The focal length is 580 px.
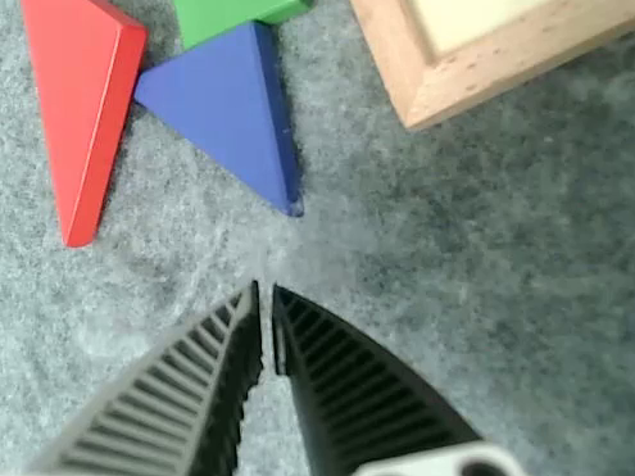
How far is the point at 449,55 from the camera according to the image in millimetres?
122

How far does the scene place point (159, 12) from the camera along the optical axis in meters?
0.158

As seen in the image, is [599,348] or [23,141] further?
[23,141]

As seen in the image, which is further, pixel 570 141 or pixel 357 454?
pixel 570 141

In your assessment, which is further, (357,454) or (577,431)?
(577,431)

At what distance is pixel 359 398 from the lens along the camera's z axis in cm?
9.3

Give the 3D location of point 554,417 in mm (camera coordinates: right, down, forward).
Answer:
(50, 38, 127)

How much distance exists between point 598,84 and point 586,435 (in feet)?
0.239

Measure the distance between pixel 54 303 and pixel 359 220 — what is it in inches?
3.99

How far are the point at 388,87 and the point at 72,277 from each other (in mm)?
112

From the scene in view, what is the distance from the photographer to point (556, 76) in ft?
0.399

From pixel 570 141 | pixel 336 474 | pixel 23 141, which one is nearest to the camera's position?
pixel 336 474

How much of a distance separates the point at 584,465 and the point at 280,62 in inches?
4.53

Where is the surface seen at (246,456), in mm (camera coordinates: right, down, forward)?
(-19, 58, 158)

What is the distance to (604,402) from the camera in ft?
0.402

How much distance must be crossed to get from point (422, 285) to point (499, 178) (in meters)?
0.030

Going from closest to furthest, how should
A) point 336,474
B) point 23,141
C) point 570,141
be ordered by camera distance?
point 336,474
point 570,141
point 23,141

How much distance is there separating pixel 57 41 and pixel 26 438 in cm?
12.4

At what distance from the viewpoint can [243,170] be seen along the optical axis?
0.144 m

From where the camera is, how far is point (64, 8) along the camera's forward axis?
0.159 m

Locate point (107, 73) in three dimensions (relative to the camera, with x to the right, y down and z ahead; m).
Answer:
(-0.056, -0.044, 0.153)

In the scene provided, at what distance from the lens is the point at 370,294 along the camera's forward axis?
5.55 inches

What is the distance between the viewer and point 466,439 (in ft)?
0.272
